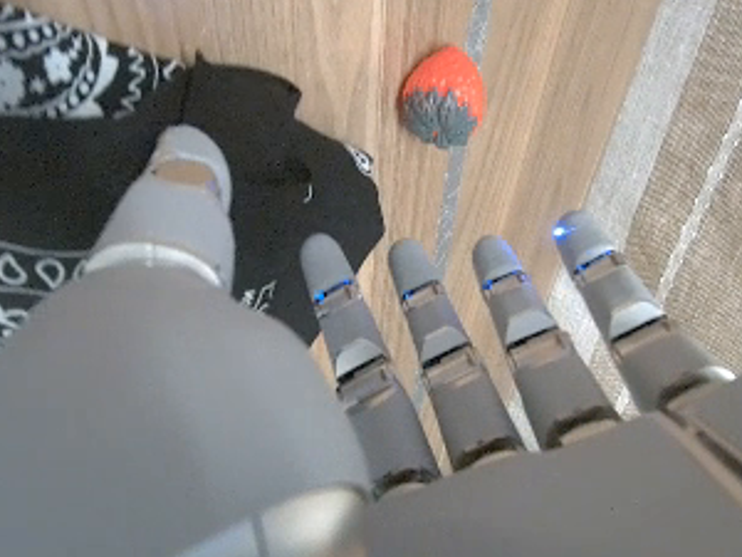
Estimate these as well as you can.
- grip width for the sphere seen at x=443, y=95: 1.7 inches
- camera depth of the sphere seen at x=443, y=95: 10.3 inches
